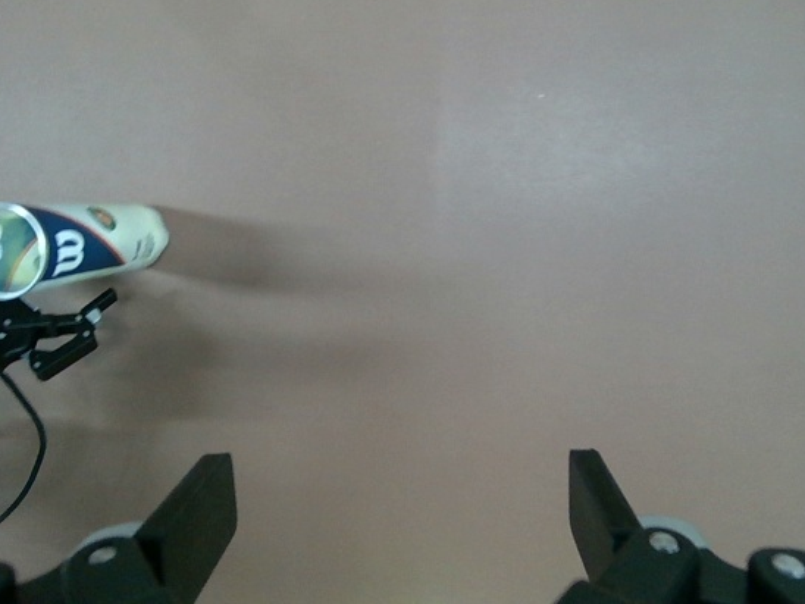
- For this image, determine the depth of the can. Measure in mm.
= 421
- Is it a move to the right to line the TCP up with the can?
= no
- Gripper vs the can in the camera picture: move up or move down to point straight at it?
= up
